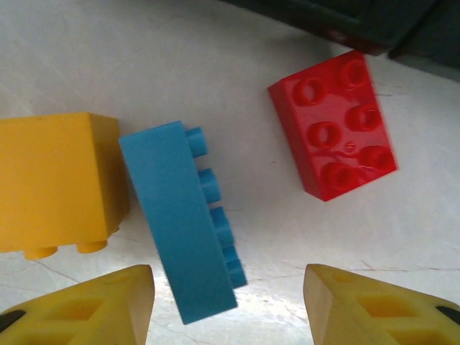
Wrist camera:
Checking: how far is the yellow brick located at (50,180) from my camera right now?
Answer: 8.0 centimetres
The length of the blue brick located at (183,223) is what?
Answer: 6.2 centimetres
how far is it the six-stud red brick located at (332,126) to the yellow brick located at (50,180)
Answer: 9.2 centimetres
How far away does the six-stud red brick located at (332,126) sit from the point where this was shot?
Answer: 9.9 centimetres
